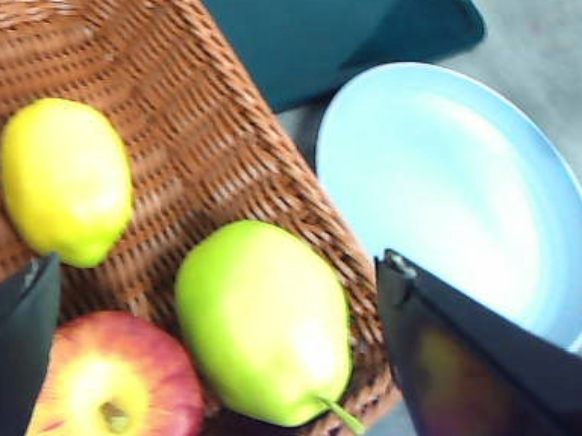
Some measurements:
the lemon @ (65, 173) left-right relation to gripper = left
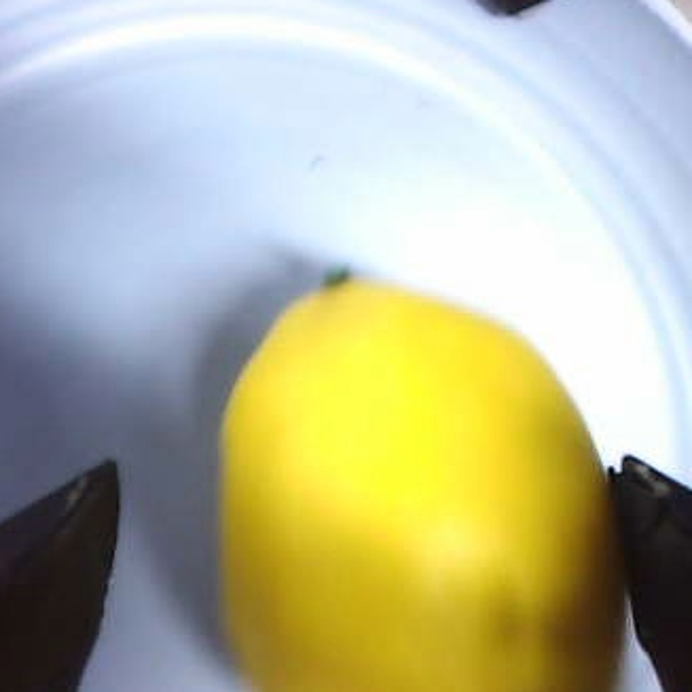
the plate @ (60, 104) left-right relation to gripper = left
